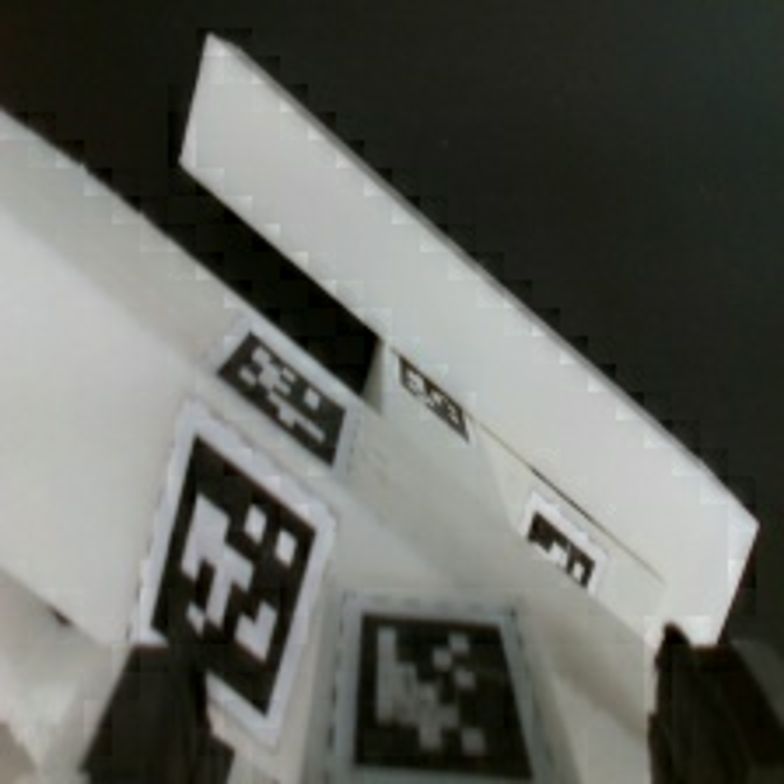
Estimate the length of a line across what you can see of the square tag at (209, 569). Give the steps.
True size ≈ 2.6 cm
Endpoints: (152, 555), (315, 597)
Size in pixels = √((315 - 152)² + (597 - 555)²) = 168 px
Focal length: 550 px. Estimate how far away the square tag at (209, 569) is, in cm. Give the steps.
Distance from the camera = focal length × true size / size in pixels = 550 × 2.6 / 168 = 8.5 cm
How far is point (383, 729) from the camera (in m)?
0.066
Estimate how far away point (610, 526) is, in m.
0.159
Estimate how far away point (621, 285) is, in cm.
17.7
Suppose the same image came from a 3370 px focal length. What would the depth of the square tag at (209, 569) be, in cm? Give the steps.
Distance from the camera = focal length × true size / size in pixels = 3370 × 2.6 / 168 = 52.2 cm
